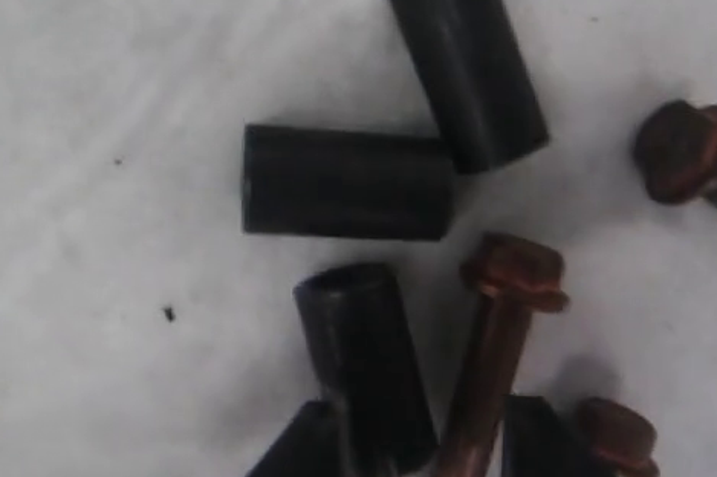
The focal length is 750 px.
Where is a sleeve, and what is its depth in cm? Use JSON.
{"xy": [366, 375], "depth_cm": 12.6}
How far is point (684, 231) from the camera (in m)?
0.154
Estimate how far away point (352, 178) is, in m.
0.119
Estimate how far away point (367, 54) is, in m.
0.132
